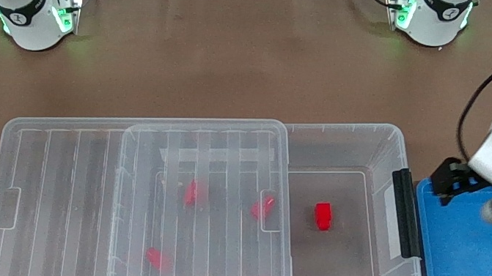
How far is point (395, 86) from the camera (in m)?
1.248
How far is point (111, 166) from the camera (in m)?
0.969
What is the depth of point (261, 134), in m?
0.995
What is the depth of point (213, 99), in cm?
124.1
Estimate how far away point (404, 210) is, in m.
0.939
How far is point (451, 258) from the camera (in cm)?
108.2
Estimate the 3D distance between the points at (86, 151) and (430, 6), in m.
0.897
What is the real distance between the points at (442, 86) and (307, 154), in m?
0.406
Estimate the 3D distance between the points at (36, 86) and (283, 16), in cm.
68.6
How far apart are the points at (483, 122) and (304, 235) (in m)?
0.546
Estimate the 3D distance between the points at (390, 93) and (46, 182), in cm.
85.8
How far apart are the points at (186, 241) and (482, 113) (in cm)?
83.2
